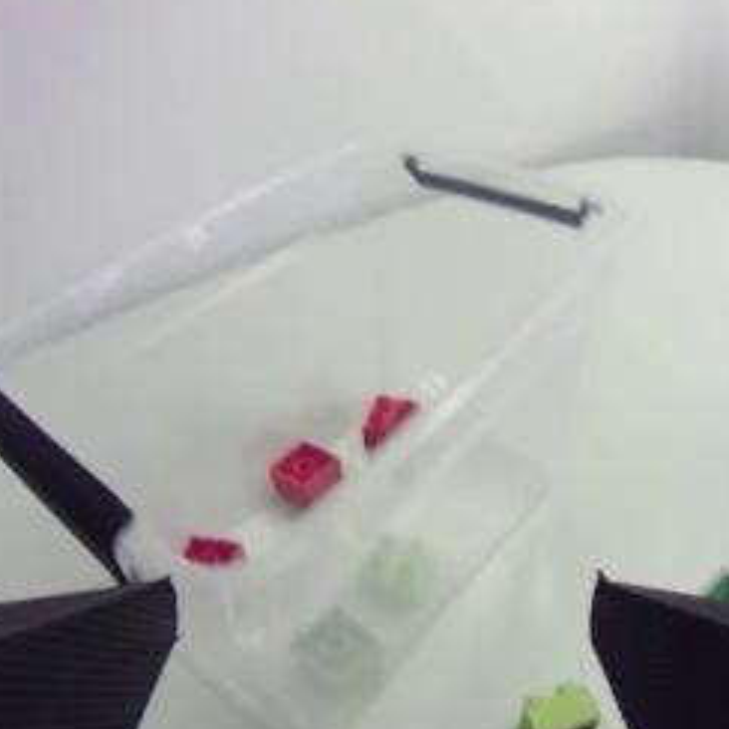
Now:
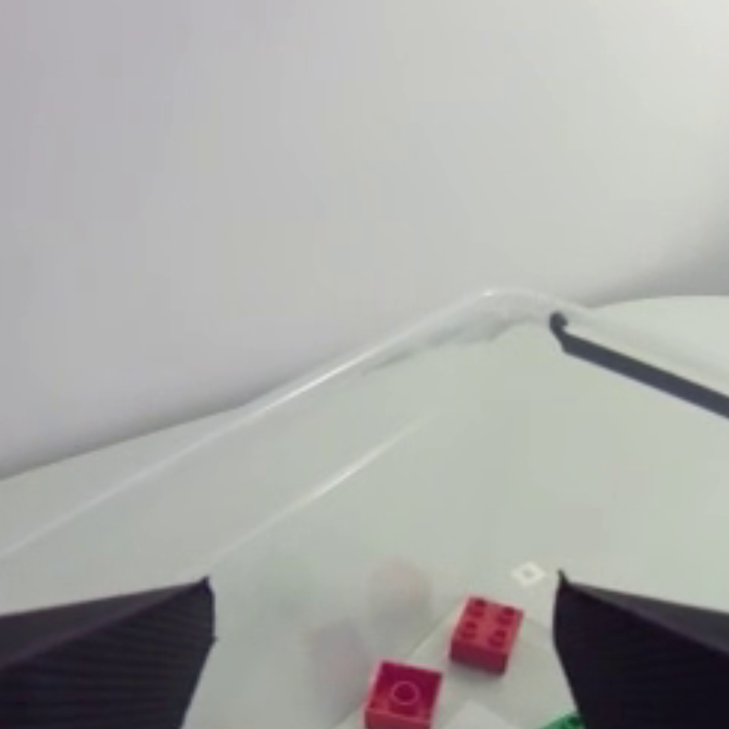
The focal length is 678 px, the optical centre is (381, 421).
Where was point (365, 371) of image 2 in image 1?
[250, 210]
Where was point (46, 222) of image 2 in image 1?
[23, 150]
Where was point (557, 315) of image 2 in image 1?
[409, 156]
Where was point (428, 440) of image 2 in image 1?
[314, 263]
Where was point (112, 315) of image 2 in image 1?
[85, 218]
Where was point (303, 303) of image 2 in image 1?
[246, 191]
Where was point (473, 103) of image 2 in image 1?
[377, 6]
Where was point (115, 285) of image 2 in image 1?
[84, 194]
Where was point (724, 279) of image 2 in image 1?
[657, 144]
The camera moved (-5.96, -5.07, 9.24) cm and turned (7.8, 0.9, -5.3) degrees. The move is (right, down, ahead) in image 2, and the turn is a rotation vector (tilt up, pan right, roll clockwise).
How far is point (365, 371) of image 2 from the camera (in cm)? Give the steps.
Same point in image 1: (250, 210)
Lens distortion: too large to triangulate
Depth by eye ≈ 25.7 cm
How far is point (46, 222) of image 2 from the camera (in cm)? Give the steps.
Same point in image 1: (23, 150)
Lens distortion: too large to triangulate
Depth by eye ≈ 40.9 cm
